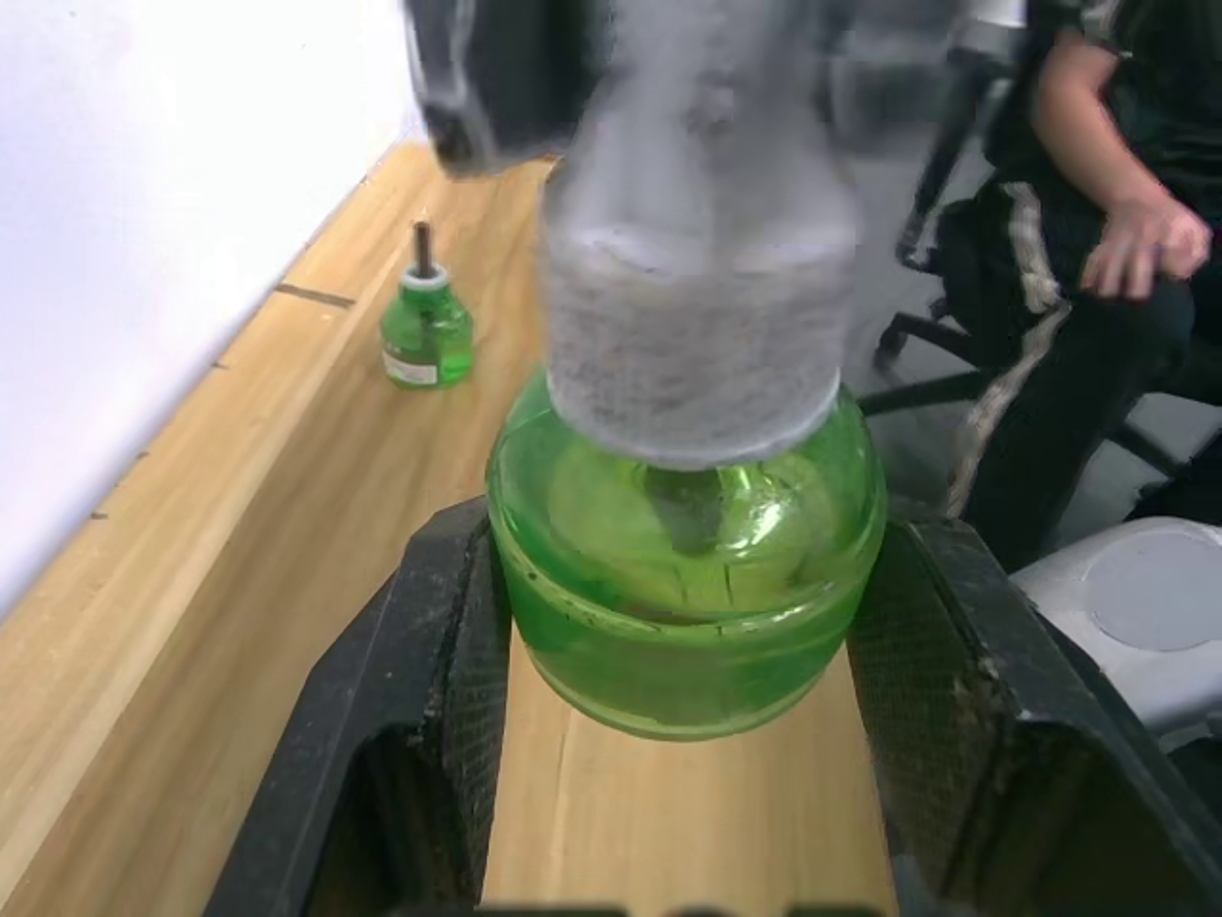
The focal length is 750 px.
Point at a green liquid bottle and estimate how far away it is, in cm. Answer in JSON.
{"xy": [682, 574], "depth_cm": 6.7}
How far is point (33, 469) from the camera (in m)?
0.265
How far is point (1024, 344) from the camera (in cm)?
92.5
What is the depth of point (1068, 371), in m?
0.877
